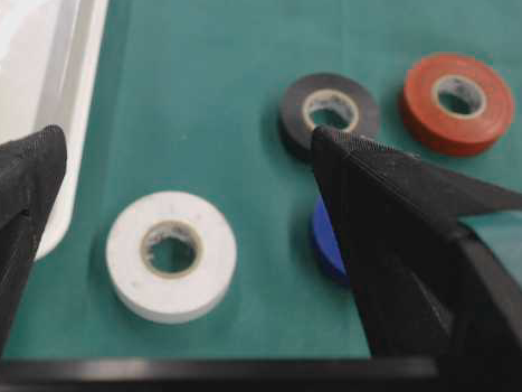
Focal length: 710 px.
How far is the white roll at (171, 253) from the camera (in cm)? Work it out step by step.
Actual span ≈ 7.7 cm
Endpoints: (152, 195), (193, 318)
Apparent span = √((193 − 152)² + (318 − 195)²) = 130 px
Distance = focal length × actual span ÷ apparent span = 710 × 7.7 ÷ 130 = 42.1 cm
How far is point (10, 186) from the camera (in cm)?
13.1
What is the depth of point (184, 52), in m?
0.518
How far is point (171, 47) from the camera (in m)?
0.520
